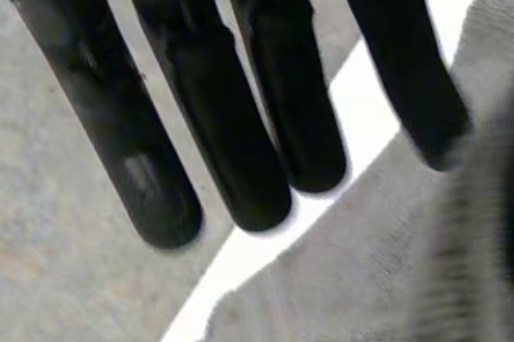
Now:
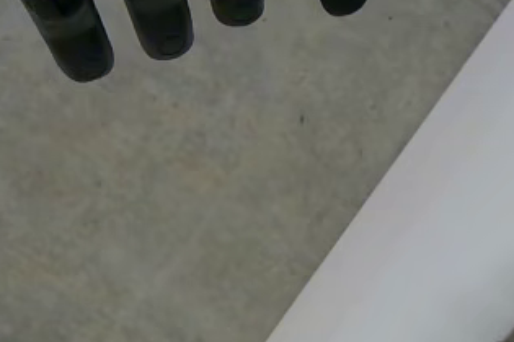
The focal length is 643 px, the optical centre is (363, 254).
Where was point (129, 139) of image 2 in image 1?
out of view
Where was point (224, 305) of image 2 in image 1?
out of view
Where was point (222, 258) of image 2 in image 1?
out of view
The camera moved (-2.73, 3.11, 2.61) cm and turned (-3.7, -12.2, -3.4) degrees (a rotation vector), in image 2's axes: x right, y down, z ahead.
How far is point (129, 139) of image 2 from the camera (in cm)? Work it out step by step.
Same point in image 1: out of view, so can't triangulate
Depth ≈ 58.9 cm
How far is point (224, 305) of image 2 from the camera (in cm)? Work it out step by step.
Same point in image 1: out of view, so can't triangulate
Depth ≈ 64.4 cm
